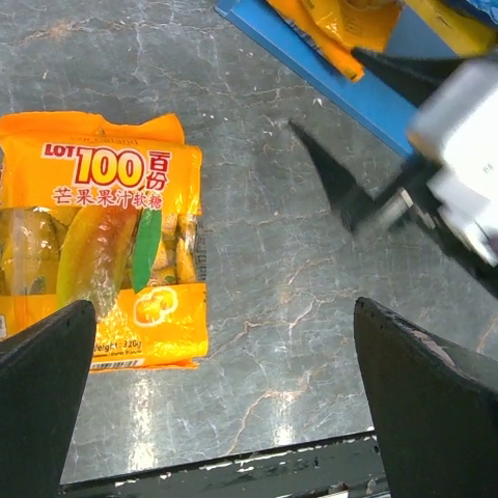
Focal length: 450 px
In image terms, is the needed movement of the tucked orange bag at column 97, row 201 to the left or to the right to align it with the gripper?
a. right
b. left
a

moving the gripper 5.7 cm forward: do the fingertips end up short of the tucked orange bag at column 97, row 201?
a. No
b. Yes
b

